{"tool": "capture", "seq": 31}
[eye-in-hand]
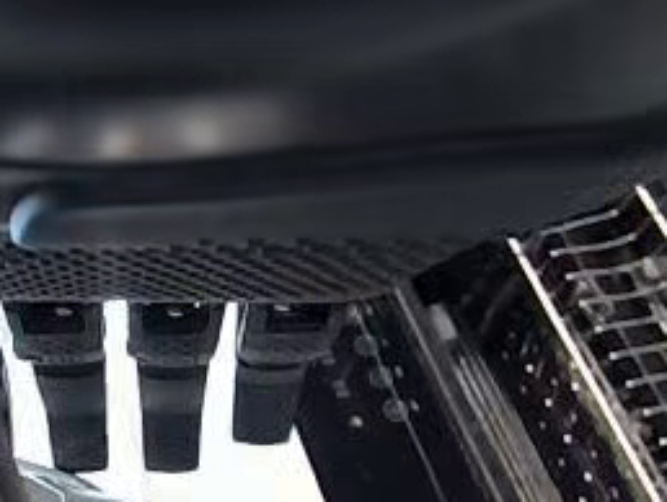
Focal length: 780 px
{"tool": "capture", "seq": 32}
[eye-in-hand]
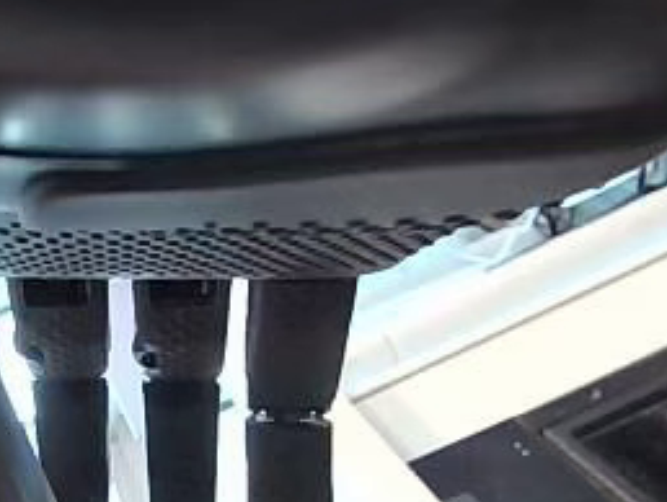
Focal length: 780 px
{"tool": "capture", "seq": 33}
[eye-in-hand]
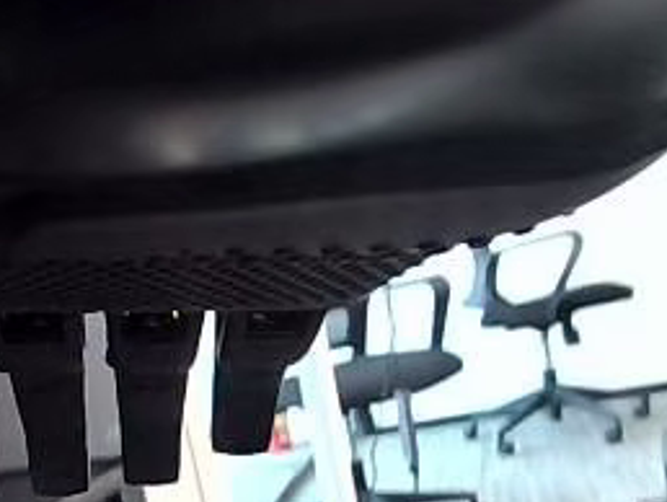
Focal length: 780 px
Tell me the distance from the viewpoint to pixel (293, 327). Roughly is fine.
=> 5 inches
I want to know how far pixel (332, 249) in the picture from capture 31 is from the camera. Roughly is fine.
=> 3 inches
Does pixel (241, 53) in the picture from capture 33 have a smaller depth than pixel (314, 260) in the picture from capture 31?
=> Yes
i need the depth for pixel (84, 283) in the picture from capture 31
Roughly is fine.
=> 3 inches
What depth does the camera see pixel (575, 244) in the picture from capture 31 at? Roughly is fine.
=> 26 inches
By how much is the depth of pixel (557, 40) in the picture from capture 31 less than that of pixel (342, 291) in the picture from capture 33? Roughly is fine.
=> 1 inch
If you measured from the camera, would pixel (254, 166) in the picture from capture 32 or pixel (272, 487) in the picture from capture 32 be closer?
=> Pixel (254, 166) in the picture from capture 32
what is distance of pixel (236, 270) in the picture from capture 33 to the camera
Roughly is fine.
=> 3 inches
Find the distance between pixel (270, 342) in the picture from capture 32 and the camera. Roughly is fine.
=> 5 inches
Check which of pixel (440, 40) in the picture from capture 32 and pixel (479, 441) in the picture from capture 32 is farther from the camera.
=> Pixel (479, 441) in the picture from capture 32
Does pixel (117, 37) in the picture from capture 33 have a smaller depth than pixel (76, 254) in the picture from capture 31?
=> Yes
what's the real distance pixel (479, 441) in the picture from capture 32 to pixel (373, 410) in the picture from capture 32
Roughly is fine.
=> 4 inches
